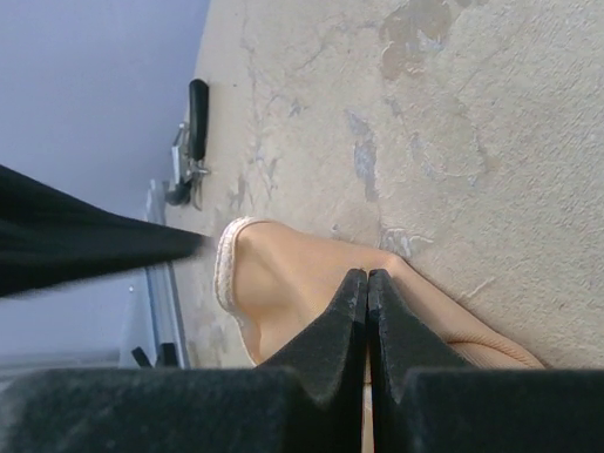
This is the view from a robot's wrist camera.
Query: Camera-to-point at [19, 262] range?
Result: Roughly 11.7 centimeters from the viewpoint.
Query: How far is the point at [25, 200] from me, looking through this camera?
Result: Roughly 15.1 centimeters from the viewpoint.
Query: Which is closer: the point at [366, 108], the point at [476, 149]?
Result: The point at [476, 149], I think.
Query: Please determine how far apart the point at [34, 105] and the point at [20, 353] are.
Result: Straight line: 35.2 centimeters.
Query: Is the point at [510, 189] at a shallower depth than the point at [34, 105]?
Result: Yes.
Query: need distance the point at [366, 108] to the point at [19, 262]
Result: approx 11.8 centimeters
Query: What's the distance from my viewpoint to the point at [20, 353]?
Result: About 68.4 centimeters from the camera.
